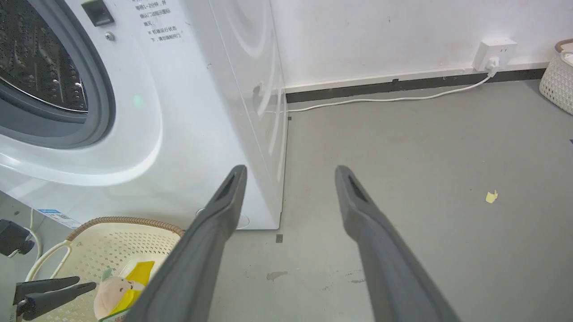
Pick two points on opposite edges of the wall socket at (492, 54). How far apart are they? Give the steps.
Physical size ≈ 11.3 cm
Edge pixels: (475, 55), (514, 53)
Size in the image = √((514 − 475)² + (55 − 53)²) = 39 px
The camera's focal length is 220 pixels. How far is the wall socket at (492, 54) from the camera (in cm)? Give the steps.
Depth = focal length × physical size ÷ size in the image = 220 × 11.3 ÷ 39 = 63.7 cm
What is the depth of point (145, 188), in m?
0.40
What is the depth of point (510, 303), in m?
0.36
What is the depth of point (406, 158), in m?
0.61
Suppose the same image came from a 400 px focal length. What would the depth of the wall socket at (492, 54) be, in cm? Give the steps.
Depth = focal length × physical size ÷ size in the image = 400 × 11.3 ÷ 39 = 115.9 cm
